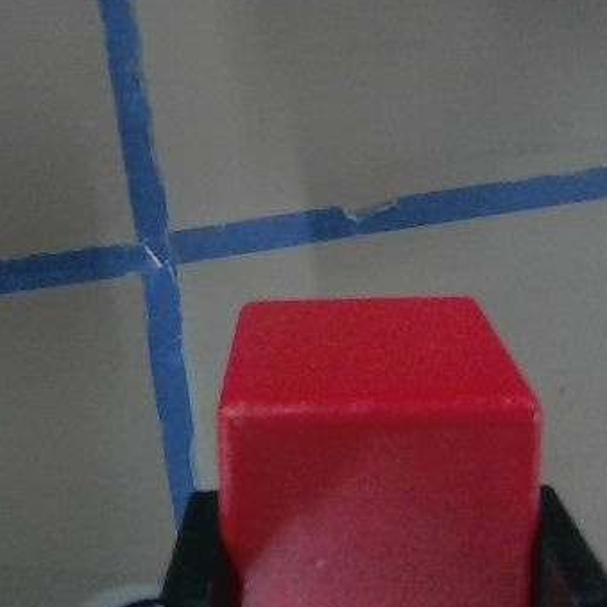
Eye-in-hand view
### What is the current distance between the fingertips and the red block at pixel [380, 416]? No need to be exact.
Looks like 4 cm.

